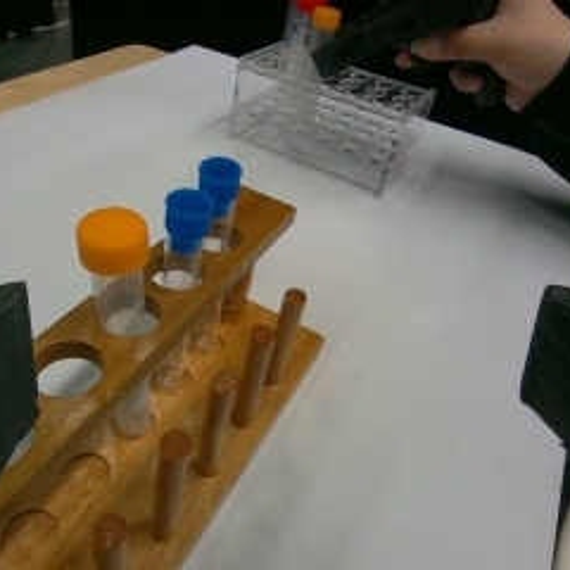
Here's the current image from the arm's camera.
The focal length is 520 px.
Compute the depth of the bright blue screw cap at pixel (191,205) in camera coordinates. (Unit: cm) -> ~17.8 cm
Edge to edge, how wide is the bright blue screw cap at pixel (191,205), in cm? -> ~1.4 cm
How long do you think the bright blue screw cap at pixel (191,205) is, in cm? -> ~2.1 cm
